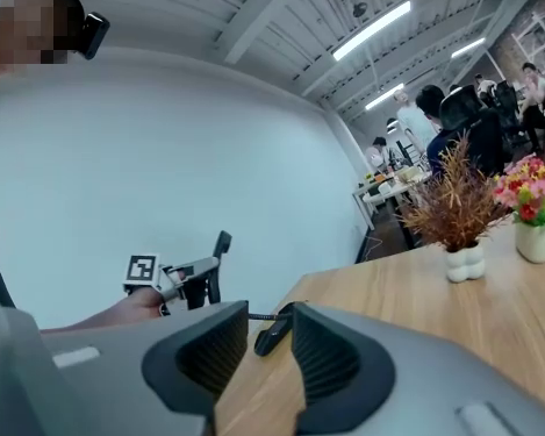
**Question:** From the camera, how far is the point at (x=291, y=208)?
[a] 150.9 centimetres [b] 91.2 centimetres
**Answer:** a

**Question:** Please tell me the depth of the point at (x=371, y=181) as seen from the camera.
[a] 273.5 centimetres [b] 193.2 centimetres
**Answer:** a

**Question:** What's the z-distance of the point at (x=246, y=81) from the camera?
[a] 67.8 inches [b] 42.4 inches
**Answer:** a

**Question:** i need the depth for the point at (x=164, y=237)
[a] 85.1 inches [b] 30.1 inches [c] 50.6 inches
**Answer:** b

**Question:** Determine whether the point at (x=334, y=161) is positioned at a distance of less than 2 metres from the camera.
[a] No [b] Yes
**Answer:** a

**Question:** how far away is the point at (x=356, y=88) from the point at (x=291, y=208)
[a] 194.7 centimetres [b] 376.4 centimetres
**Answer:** b

